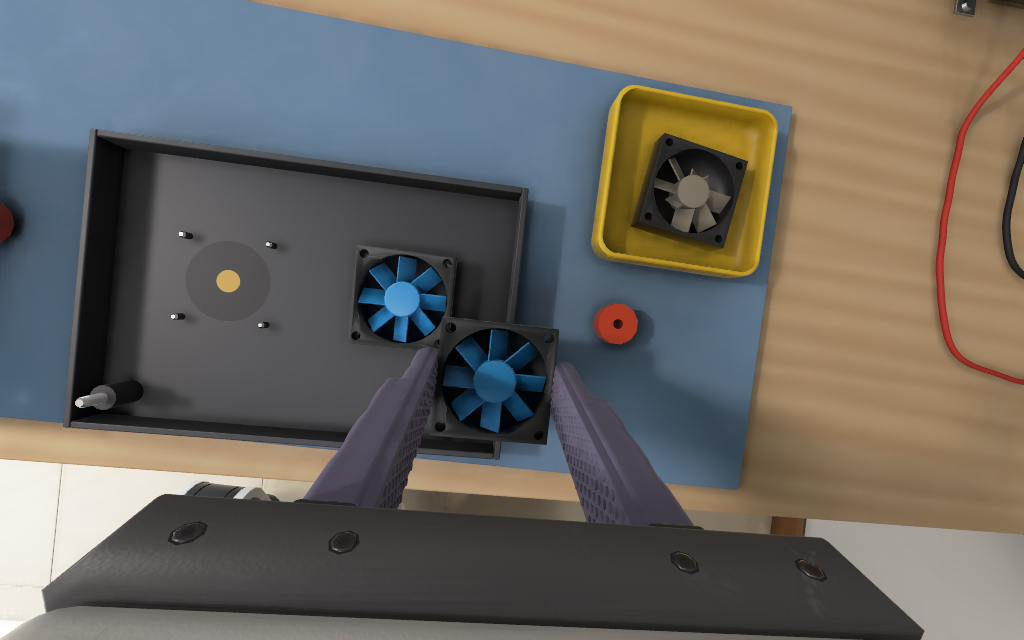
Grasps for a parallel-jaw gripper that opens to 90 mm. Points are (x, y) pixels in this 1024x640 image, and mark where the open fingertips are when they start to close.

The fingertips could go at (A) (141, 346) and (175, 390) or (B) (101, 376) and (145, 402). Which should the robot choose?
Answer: B

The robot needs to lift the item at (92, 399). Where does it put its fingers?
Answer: [[101, 355], [142, 430]]

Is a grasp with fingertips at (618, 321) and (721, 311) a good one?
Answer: No

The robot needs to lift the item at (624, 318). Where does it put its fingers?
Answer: [[607, 356], [614, 288]]

